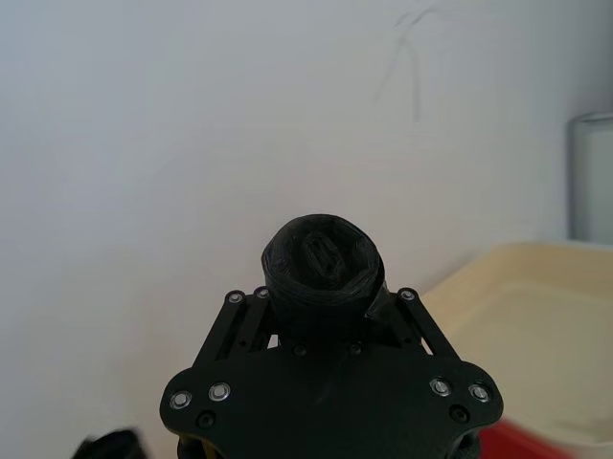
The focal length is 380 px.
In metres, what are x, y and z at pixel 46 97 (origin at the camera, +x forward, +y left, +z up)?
(0.281, 0.195, 0.101)

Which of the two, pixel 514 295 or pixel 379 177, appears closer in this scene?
pixel 379 177

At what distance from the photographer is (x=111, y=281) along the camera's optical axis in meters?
0.322

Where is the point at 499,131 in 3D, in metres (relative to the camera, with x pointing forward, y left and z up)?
(0.651, -0.338, 0.173)

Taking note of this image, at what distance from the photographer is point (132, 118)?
318mm

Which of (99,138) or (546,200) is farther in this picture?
(546,200)

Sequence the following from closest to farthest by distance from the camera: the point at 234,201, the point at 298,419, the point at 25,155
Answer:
the point at 298,419 < the point at 25,155 < the point at 234,201

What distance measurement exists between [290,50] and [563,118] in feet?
2.241

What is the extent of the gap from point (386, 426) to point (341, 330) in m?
0.034

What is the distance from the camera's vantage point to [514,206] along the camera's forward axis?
714mm

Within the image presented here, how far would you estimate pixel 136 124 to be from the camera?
32.0 cm

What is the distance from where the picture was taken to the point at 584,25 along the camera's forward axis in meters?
0.789

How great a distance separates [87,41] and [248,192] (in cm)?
18.6

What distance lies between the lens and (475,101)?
1.963 feet

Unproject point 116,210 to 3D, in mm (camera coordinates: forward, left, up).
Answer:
(320, 161, 17)

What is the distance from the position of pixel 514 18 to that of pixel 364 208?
45.6cm

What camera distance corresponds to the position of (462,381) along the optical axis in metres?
0.106

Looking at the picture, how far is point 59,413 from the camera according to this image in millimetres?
303

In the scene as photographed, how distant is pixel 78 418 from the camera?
0.311 metres

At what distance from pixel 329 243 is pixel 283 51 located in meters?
0.321

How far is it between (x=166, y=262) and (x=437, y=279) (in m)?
0.428

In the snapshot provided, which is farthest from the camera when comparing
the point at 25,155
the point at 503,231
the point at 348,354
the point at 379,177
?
the point at 503,231
